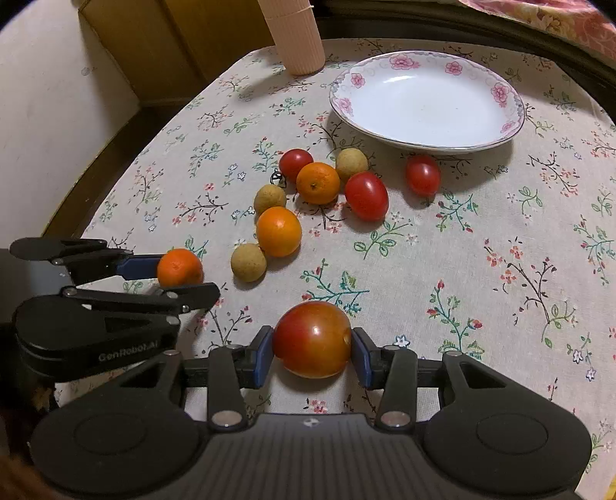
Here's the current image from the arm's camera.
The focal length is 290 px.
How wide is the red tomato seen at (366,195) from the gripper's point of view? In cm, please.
2.7
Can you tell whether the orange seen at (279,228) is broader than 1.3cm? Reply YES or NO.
YES
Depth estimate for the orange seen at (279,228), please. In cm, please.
18.3
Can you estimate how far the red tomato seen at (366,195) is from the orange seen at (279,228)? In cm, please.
6.1
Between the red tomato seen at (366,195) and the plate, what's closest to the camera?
red tomato
